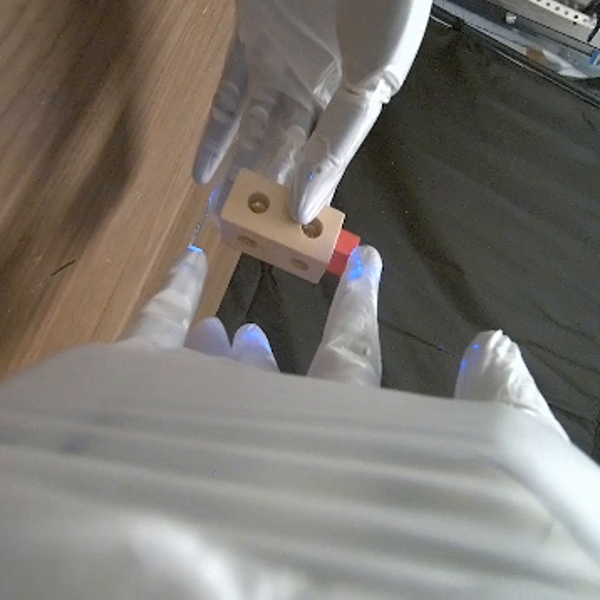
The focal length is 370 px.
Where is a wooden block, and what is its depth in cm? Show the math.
Pixel: (262, 232)
Opposite edges: (225, 202), (332, 250)
Size in the image = √((332 - 225)² + (250 - 202)²) = 117 px
Real size ≈ 6.0 cm
Depth = focal length × real size / size in the image = 370 × 6.0 / 117 = 19.0 cm
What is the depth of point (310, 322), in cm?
72.9
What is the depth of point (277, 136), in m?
0.23
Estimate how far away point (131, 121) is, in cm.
26.8
